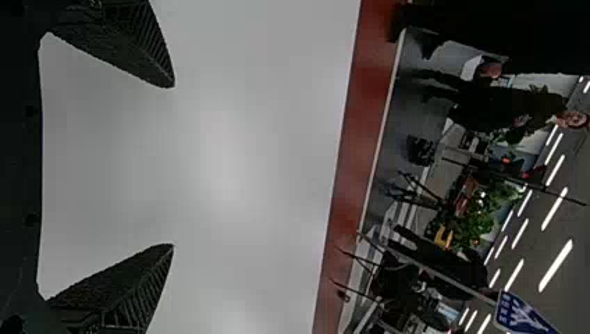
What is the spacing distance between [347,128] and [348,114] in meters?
0.114

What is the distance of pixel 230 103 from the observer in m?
0.285

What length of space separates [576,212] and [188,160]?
7033 millimetres

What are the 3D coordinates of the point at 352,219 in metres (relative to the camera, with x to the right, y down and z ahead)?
(0.624, 0.581, 3.272)

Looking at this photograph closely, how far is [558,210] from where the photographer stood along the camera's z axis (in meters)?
5.733

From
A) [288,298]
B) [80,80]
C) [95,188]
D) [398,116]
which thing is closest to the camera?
[80,80]

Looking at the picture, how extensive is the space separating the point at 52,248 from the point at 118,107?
0.347ft

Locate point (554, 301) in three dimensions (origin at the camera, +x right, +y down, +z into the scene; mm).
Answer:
(3984, 2087, 4590)

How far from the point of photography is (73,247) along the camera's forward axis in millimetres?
214

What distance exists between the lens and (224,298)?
15.40 inches

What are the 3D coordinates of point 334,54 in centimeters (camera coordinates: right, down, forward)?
(5.2, -14.7, 40.0)

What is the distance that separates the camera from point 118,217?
0.769 feet

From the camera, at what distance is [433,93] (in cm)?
402.4

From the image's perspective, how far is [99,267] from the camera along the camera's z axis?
236 millimetres

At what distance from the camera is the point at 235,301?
16.33 inches

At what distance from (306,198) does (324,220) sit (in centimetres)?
11.3

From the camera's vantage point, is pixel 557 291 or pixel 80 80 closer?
pixel 80 80

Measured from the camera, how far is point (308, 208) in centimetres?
49.6

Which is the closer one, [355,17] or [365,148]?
[355,17]

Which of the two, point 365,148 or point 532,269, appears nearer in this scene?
point 365,148

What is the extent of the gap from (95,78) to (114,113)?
26mm

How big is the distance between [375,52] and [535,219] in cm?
635.6

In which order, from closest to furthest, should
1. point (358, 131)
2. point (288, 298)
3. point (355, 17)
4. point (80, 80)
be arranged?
point (80, 80) < point (355, 17) < point (288, 298) < point (358, 131)
